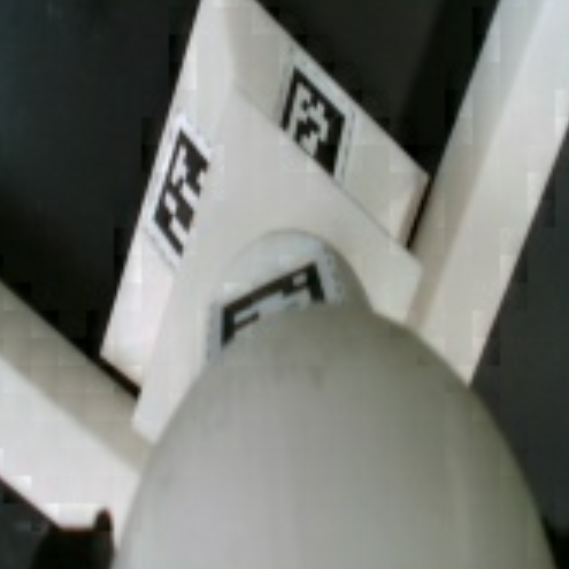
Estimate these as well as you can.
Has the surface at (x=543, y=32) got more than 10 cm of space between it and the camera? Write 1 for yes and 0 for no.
1

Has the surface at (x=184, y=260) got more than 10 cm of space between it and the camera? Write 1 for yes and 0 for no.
1

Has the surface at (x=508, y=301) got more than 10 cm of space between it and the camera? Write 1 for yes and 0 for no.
1

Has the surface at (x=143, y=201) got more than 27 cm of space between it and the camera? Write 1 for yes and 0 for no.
0

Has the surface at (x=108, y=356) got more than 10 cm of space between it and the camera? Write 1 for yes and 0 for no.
1

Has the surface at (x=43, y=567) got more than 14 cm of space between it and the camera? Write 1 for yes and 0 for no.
0

